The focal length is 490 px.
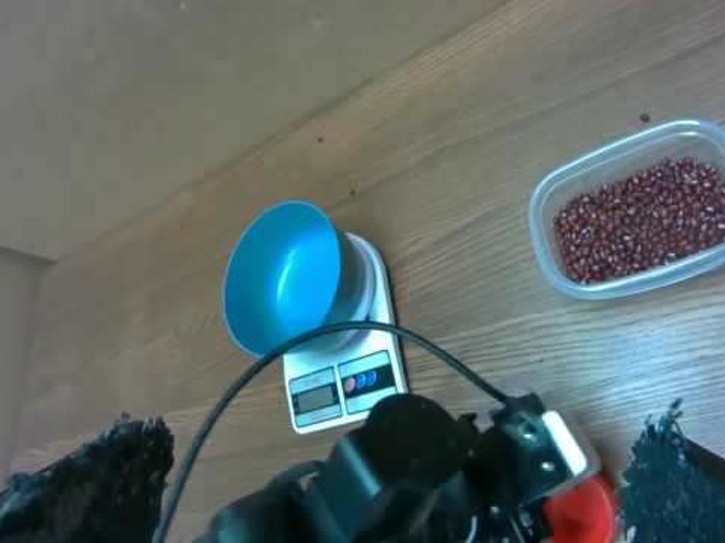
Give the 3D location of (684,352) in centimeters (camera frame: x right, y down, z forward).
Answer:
(25.9, 6.5, 37.2)

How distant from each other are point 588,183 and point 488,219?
121mm

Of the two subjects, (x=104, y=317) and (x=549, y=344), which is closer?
(x=549, y=344)

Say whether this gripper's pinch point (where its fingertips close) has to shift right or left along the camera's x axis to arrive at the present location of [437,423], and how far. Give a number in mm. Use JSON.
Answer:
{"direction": "right", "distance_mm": 34}

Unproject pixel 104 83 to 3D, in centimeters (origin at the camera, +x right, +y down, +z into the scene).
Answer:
(-32.7, -24.0, 65.0)

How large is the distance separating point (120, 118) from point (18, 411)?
0.660 m

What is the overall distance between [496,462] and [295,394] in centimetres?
30.3

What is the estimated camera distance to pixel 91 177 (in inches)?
32.61

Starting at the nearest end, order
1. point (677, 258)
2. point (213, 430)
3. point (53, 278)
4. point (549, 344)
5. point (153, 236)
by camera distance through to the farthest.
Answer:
1. point (677, 258)
2. point (549, 344)
3. point (213, 430)
4. point (153, 236)
5. point (53, 278)

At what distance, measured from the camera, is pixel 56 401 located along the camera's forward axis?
36.73 inches

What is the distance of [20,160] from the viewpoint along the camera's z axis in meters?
0.777

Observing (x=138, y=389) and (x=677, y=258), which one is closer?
(x=677, y=258)

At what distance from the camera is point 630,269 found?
0.366 m

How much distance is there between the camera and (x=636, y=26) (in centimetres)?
46.5

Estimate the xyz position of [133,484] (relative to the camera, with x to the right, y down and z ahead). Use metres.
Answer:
(-0.038, 0.036, 0.085)

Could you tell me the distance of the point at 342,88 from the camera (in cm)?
68.2

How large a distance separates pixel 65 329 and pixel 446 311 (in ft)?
2.672

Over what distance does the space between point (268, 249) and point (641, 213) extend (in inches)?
15.59

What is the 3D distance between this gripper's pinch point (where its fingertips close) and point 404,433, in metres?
0.175

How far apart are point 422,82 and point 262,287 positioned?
324mm

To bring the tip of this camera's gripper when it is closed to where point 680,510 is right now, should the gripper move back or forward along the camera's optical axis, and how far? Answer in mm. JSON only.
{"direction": "back", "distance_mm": 17}

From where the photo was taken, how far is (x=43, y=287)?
1095mm

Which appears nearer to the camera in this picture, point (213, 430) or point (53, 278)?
point (213, 430)

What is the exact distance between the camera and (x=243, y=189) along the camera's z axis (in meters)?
0.772

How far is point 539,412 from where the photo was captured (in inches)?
12.15

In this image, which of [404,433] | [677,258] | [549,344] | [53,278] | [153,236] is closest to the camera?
[404,433]

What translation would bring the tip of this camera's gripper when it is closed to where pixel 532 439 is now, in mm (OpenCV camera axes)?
(100, 73, 209)
